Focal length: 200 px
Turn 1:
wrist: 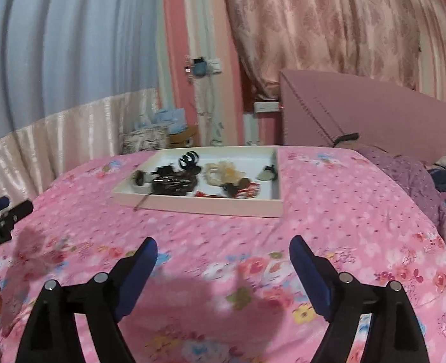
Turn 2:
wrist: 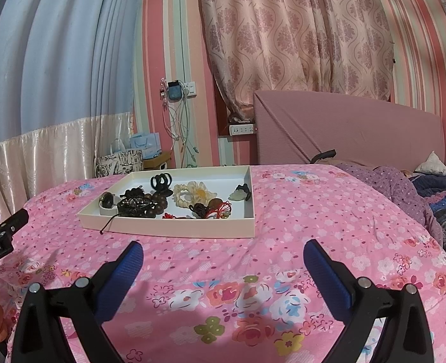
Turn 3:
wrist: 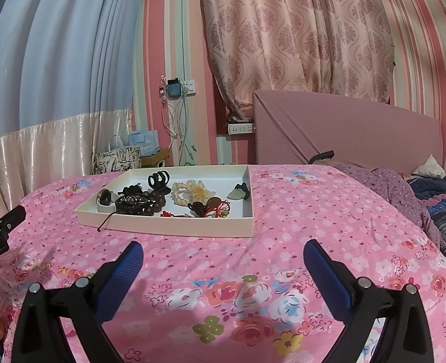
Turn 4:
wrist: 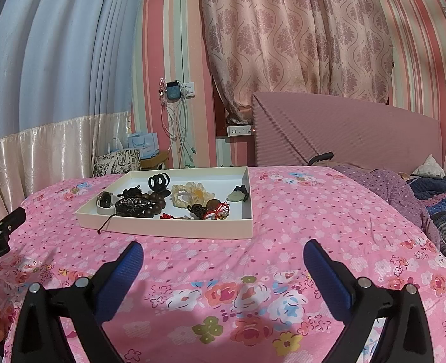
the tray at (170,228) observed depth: 0.278 m
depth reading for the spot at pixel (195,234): 0.278 m
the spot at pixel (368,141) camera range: 1.029 m
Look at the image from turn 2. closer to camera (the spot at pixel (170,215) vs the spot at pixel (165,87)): the spot at pixel (170,215)
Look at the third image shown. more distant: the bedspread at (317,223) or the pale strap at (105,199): the pale strap
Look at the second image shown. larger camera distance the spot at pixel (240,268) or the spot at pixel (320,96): the spot at pixel (320,96)
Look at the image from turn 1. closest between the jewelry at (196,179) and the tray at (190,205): the tray
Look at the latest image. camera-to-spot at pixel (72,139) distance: 0.624 m
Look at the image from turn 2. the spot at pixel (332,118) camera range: 1.016 m
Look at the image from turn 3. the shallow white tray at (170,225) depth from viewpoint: 0.276 m
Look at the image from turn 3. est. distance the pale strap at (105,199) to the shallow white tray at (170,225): 0.183 m
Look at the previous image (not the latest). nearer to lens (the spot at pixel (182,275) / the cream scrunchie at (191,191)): the spot at pixel (182,275)
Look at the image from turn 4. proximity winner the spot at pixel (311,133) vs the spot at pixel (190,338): the spot at pixel (190,338)
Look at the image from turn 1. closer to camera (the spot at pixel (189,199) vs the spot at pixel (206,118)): the spot at pixel (189,199)
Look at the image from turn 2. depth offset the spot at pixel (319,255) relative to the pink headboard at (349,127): -0.932 m
